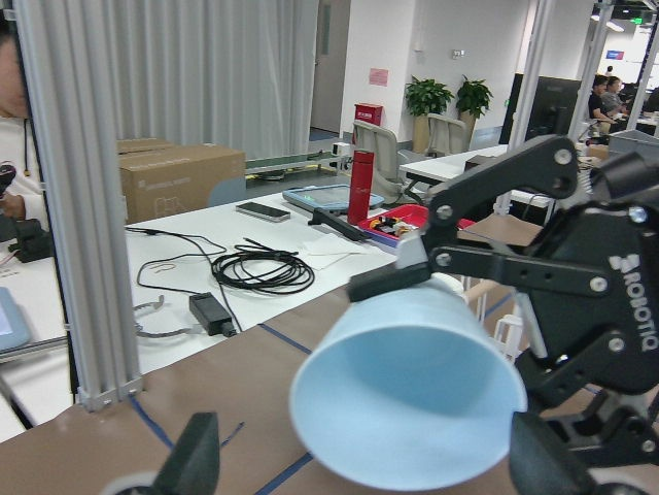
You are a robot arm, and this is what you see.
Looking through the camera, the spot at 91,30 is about 421 millimeters away.
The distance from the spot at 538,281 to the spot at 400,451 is 89 millimeters.
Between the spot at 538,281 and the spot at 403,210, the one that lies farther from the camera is the spot at 403,210.
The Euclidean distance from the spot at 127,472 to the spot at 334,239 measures 902 millimeters.
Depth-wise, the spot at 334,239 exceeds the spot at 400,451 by 1127 millimeters.
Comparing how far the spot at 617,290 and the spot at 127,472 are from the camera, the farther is the spot at 127,472.
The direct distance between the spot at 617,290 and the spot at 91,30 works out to 451 millimeters.
